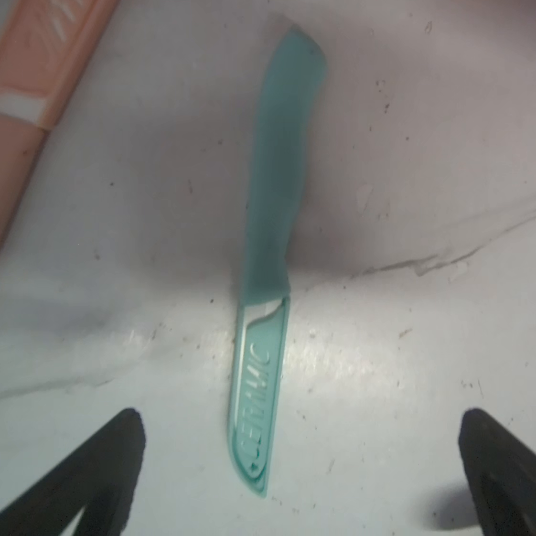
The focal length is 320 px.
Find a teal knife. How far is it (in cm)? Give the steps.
Pixel: (276, 186)
Endpoints: (237, 473), (299, 29)
Apparent span = sqrt((299 - 237)**2 + (473 - 29)**2) = 448 px
Real span ~ 16.3 cm
Distance from the camera = focal length * real span / apparent span = 320 * 16.3 / 448 = 11.6 cm
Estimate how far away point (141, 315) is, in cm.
11.9
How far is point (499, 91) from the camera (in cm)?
12.7
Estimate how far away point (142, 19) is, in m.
0.100
